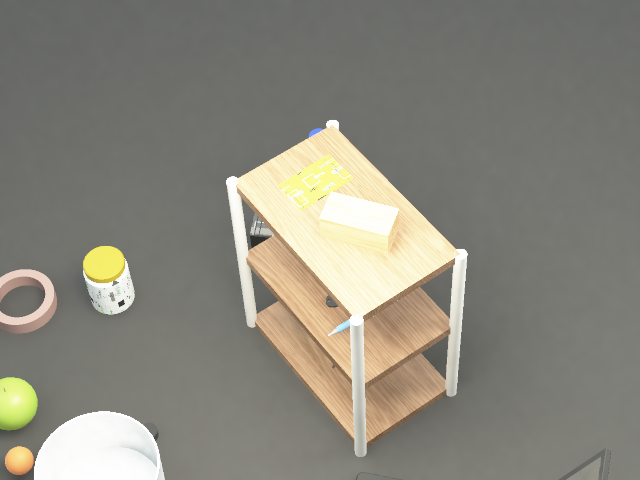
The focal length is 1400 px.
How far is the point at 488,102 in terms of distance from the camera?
237.6cm

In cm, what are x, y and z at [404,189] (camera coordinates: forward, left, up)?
(227.1, -13.7, 8.2)

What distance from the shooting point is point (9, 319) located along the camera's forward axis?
2119 mm

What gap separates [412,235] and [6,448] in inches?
26.97

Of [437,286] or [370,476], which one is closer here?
[370,476]

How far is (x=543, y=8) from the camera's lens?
8.220 ft

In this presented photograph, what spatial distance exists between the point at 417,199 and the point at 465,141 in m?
0.147

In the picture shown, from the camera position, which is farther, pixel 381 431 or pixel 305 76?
pixel 305 76

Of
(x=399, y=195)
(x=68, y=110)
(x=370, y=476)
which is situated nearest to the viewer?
(x=399, y=195)

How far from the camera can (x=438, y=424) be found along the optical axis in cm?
201.1

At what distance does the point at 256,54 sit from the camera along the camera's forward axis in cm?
246.5

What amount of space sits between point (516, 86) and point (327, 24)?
0.362 metres

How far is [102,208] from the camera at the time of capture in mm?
2271

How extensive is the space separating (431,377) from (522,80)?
62.6 centimetres

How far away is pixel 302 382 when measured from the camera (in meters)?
2.061

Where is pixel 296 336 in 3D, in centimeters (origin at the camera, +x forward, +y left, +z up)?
(209.1, 3.5, -14.4)

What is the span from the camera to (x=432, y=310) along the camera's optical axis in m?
1.915

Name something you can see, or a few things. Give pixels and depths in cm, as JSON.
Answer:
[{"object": "card", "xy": [315, 182], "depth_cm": 184.6}, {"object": "ball", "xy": [19, 460], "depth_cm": 196.0}]
